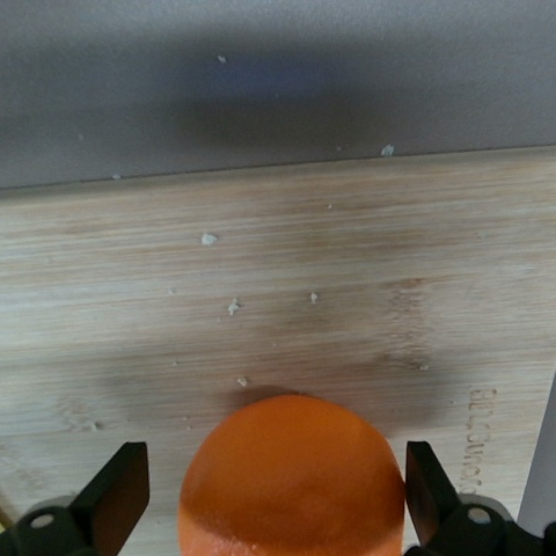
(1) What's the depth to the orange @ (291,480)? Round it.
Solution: 0.13 metres
